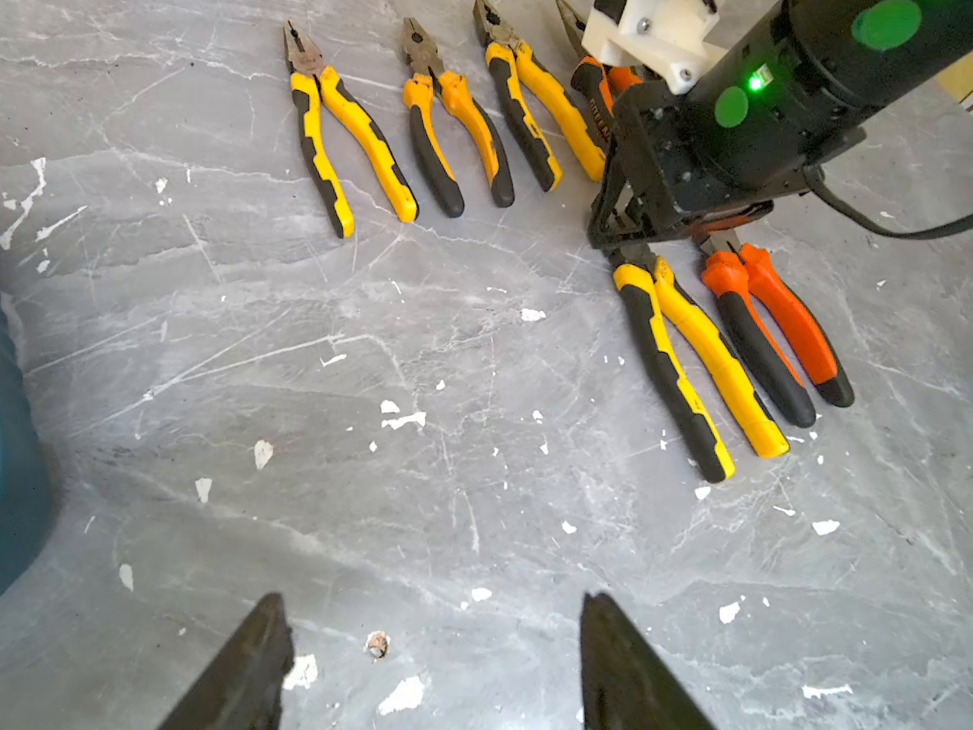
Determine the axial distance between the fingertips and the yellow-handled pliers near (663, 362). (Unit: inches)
roughly 7 in
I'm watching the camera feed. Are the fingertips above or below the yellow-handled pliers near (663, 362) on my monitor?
below
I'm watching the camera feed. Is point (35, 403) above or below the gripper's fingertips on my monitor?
above
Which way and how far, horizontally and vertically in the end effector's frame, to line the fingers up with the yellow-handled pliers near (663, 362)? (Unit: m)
0.13 m to the right / 0.06 m down
